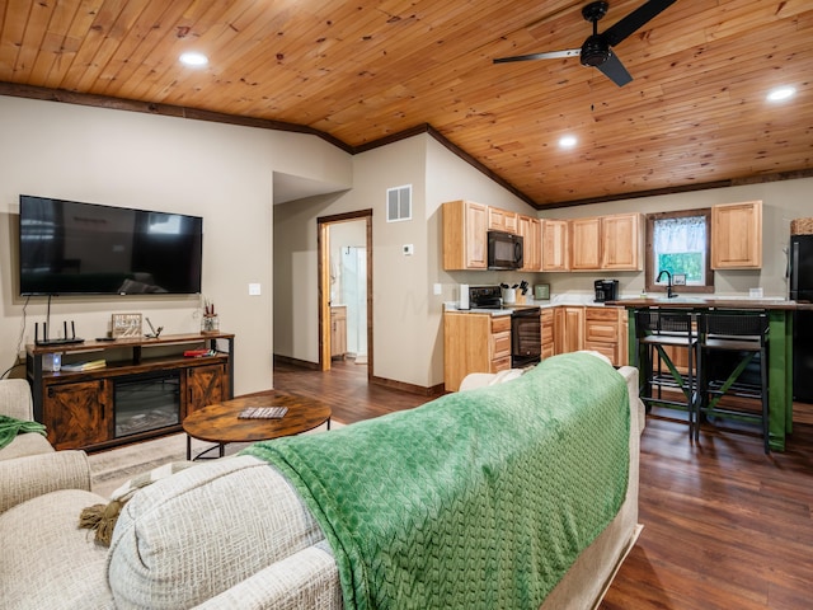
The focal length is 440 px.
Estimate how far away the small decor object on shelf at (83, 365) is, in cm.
329.9
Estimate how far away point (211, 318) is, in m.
4.29
